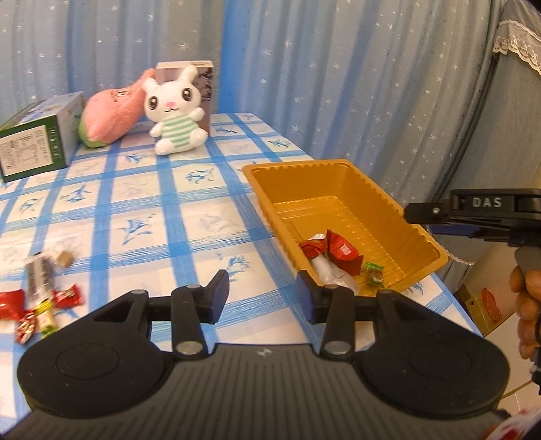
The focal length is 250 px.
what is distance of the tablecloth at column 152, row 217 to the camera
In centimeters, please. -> 36.6
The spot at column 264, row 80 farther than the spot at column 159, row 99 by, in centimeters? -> 30.8
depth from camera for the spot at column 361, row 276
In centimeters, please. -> 32.8
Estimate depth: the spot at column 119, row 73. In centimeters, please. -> 64.1
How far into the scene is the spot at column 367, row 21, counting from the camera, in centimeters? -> 63.2
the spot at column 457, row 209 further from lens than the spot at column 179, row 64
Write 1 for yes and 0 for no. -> 0
